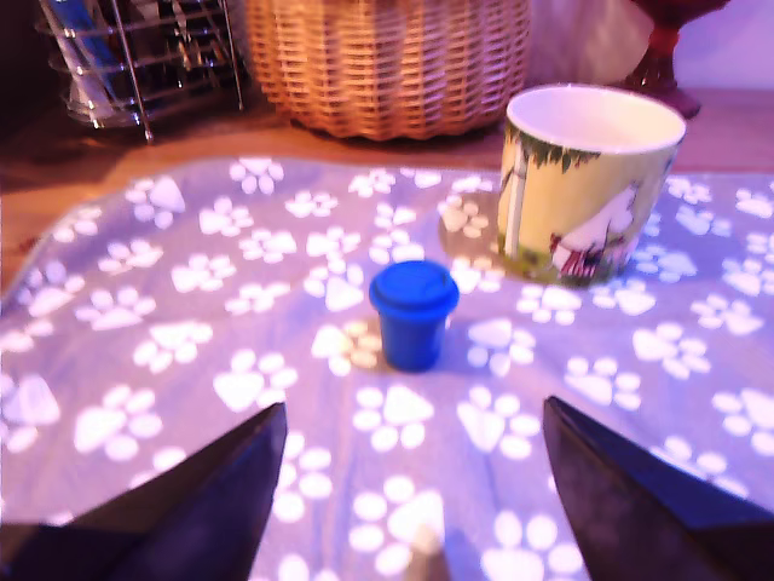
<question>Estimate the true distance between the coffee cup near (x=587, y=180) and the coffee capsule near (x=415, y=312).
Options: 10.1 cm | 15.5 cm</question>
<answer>10.1 cm</answer>
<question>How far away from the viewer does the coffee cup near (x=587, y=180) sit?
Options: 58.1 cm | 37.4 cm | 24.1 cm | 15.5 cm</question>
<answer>24.1 cm</answer>
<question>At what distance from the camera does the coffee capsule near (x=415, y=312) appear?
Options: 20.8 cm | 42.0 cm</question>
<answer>20.8 cm</answer>
